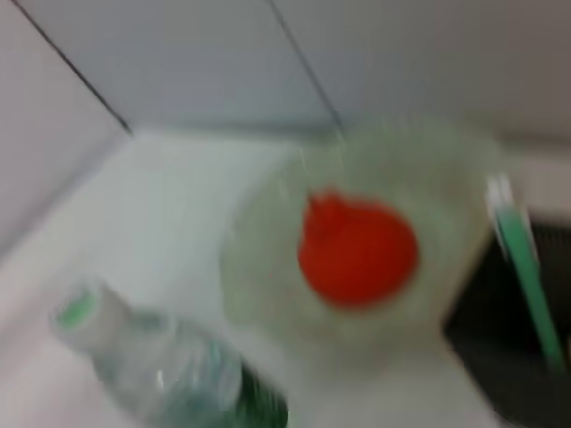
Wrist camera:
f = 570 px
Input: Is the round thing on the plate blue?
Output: No, it's red.
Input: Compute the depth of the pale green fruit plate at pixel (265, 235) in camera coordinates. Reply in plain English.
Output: Maybe 0.485 metres.
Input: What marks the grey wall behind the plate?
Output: Thin dark straight lines
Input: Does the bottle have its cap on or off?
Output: The bottle appears to have its cap on.
